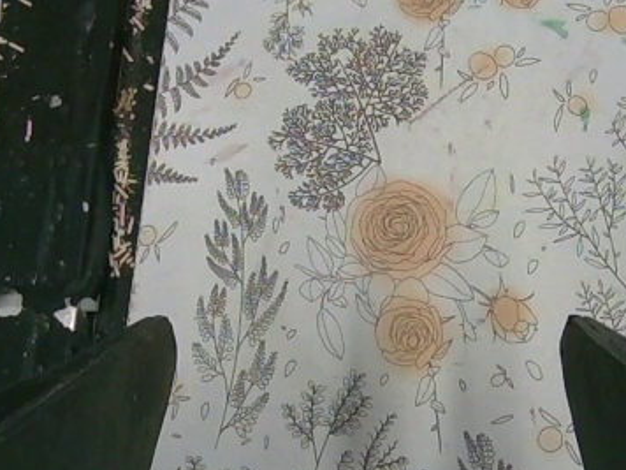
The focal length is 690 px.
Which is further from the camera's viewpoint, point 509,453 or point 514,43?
point 514,43

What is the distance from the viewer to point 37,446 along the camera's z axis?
9.3 centimetres

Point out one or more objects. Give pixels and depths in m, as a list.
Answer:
- black scratched rail (4, 80): 0.326 m

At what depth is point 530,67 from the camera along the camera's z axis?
0.918ft

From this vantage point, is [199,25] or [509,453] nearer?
[509,453]

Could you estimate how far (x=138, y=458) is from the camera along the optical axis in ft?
0.43

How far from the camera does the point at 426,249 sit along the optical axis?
27.0cm

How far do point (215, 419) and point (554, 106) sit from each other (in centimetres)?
18.4

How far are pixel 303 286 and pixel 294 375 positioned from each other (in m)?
0.04

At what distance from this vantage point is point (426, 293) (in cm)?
26.6

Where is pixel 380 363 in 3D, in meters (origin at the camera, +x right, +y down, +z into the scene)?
(0.026, 0.049, 0.263)

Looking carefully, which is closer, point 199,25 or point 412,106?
point 412,106

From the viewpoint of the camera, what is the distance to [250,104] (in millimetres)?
298

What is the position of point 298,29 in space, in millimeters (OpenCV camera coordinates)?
(-6, -89, 302)

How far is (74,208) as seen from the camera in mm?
306

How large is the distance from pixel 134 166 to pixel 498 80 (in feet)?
0.54

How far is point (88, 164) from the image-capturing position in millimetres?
310

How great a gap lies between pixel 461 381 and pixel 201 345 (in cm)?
10.3
